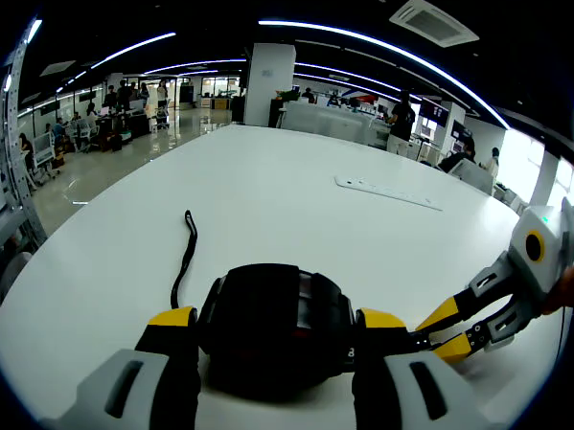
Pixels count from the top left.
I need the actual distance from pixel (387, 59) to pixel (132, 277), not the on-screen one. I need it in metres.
5.81 m
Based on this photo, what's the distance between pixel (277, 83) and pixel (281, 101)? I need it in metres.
1.07 m
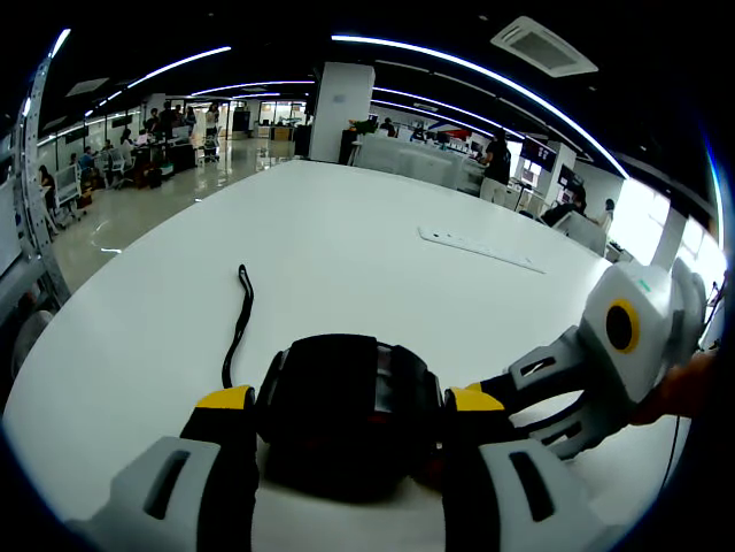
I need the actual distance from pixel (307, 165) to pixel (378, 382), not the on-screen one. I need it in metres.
0.90 m
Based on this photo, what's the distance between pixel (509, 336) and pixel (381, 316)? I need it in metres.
0.15 m
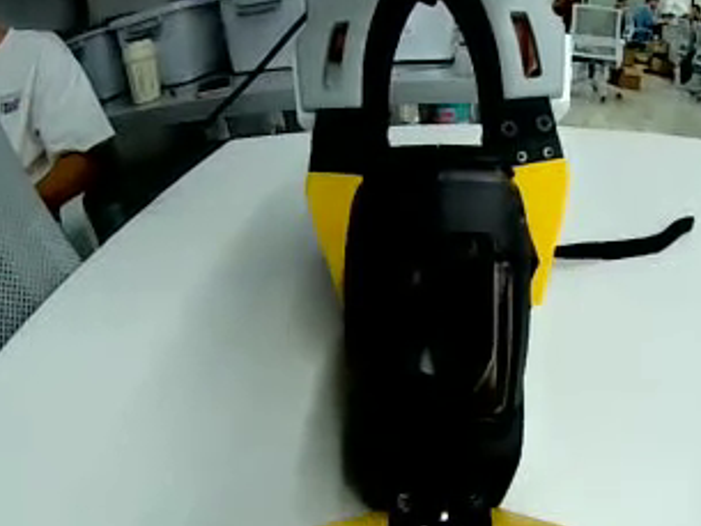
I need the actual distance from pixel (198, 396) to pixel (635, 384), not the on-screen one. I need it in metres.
0.16 m
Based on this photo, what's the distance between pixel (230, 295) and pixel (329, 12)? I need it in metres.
0.14 m
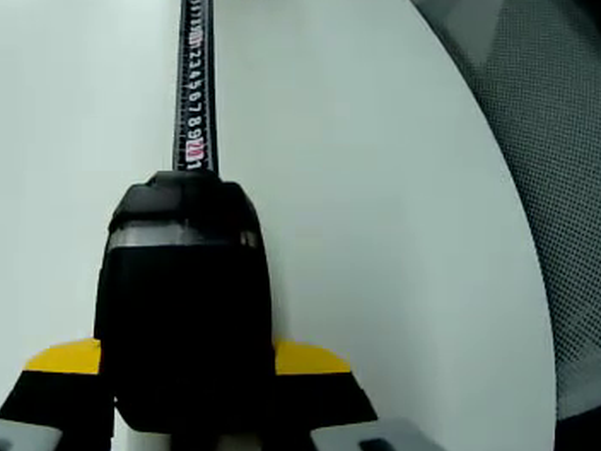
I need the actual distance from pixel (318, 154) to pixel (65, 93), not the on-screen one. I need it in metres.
0.17 m
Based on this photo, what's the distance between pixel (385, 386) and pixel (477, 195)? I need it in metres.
0.14 m
